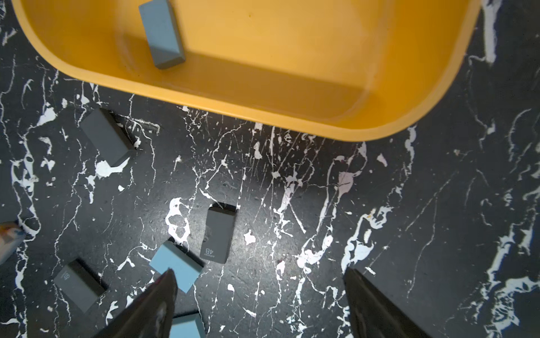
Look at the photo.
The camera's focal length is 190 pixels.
Tell me: does a rightward step of the gripper take it away from the blue eraser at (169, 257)? Answer: Yes.
i want the dark block at (105, 135) where the blue eraser at (169, 257) is. how far left/right, up/down and forward/back in camera terms? Report lengths in m. Answer: Right: 0.053 m, then down: 0.103 m, then forward: 0.007 m.
